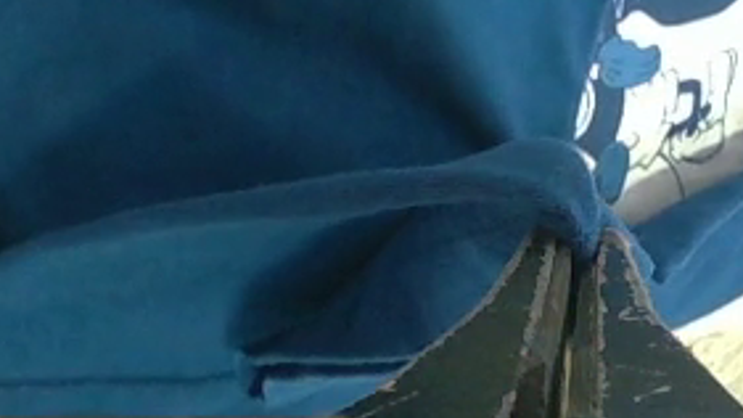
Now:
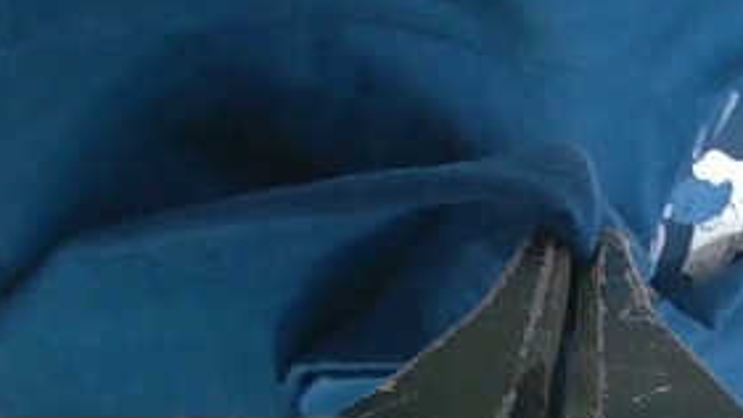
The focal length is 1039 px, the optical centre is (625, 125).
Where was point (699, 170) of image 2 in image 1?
[624, 30]
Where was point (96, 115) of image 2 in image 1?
out of view
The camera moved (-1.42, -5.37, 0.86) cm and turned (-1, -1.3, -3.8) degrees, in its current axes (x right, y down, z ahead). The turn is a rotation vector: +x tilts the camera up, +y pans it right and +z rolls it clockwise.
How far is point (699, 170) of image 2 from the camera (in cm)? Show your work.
Same point in image 1: (624, 30)
Lens distortion: small
With the camera's turn undone = (624, 30) rotated by (1, 1.3, 3.8) degrees = (654, 13)
Parallax in y = 13 - 170 = -157 px
Pixels from centre = 13 - 125 = -112 px
Depth = (focal length * move down - pixels from centre * move ahead) / parallax = (1039 * (-5.37) - (-112) * 0.86) / (-157) = (-5579.43 - (-96.32)) / (-157) = -5483.11 / (-157) = 34.9 cm
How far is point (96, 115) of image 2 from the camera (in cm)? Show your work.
Same point in image 1: out of view, so can't triangulate
Estimated depth ≈ 18.9 cm
